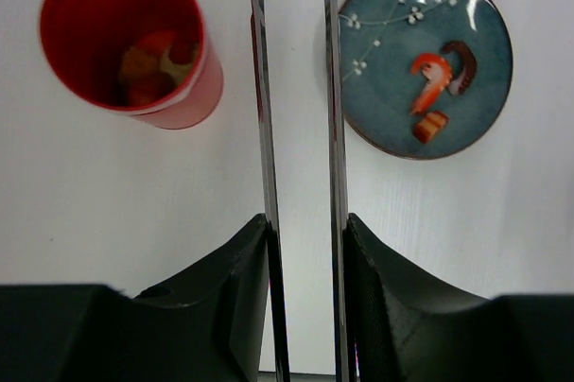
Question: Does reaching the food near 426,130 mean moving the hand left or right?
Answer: right

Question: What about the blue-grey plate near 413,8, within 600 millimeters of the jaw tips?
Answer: yes

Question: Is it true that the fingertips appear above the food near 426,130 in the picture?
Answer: no

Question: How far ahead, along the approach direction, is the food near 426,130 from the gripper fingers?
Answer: around 0.211 meters

